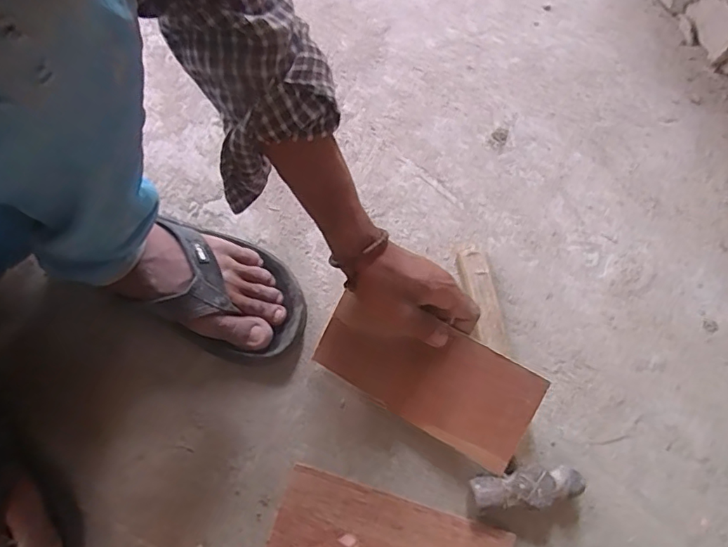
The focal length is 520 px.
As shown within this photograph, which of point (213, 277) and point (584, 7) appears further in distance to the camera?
point (584, 7)

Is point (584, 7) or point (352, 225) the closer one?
point (352, 225)

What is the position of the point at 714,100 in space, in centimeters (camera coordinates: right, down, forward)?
(45.3, -22.4, 65.7)

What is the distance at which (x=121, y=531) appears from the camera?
44.5 cm

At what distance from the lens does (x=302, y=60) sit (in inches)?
14.21

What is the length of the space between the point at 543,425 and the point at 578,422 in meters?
0.034

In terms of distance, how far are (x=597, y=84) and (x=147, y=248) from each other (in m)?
0.579

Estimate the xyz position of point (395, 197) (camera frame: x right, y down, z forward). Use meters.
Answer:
(0.036, -0.087, 0.590)

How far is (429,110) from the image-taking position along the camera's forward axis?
64.0cm

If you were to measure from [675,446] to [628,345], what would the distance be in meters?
0.099

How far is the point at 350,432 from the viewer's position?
1.584ft

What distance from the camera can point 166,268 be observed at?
482mm

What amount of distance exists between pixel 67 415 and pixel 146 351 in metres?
0.086

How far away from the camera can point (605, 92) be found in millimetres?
654

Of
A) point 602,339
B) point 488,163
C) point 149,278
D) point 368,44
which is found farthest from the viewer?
point 368,44

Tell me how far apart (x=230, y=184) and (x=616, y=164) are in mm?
452

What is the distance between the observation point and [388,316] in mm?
429

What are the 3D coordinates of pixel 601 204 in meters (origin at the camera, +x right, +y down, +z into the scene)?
(0.273, -0.079, 0.585)

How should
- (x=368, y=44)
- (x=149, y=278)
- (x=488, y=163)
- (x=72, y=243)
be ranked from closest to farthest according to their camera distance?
1. (x=72, y=243)
2. (x=149, y=278)
3. (x=488, y=163)
4. (x=368, y=44)

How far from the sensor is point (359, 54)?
0.678 metres

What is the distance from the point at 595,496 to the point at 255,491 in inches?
11.92

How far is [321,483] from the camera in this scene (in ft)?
1.506

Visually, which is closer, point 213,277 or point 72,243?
point 72,243
